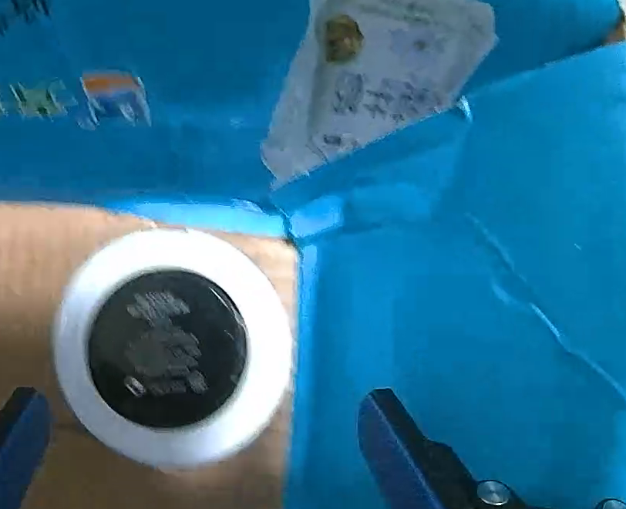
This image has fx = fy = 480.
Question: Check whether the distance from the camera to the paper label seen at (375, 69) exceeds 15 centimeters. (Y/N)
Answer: N

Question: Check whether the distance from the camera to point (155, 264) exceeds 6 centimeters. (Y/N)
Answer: Y

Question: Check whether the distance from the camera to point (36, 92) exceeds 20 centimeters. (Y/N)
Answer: N

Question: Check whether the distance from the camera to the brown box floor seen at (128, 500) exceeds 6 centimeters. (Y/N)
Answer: Y

